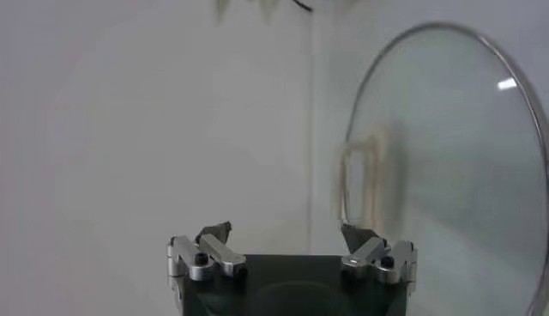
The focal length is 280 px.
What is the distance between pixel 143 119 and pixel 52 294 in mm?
432

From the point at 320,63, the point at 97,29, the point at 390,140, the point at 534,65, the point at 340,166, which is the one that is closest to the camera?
the point at 534,65

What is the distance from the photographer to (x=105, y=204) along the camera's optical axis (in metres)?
0.615

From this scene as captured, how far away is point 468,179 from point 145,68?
24.64 inches

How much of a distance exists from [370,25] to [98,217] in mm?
644

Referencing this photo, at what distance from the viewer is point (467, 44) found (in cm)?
20.6

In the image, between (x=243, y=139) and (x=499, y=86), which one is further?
(x=243, y=139)

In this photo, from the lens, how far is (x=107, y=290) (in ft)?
2.043

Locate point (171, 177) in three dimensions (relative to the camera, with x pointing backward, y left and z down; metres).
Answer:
(-0.625, 0.231, 0.040)

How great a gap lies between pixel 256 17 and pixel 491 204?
0.596 metres

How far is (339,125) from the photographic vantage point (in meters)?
0.467

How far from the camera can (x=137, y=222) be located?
2.042 feet

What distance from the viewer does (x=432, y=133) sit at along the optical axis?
0.244m

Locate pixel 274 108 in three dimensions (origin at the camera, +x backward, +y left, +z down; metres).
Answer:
(-0.640, 0.002, -0.115)

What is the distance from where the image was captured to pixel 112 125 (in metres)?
0.610

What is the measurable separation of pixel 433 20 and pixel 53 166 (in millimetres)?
726

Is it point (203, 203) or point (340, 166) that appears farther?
point (203, 203)

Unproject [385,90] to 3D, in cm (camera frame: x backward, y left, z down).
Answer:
(-31.8, -12.4, -7.8)

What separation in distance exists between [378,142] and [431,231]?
124 mm

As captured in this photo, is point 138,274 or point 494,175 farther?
point 138,274

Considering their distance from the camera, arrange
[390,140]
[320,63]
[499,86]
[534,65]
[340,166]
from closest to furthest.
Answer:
[534,65] → [499,86] → [390,140] → [340,166] → [320,63]

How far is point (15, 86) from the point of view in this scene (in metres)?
0.592

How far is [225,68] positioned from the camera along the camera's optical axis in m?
0.627
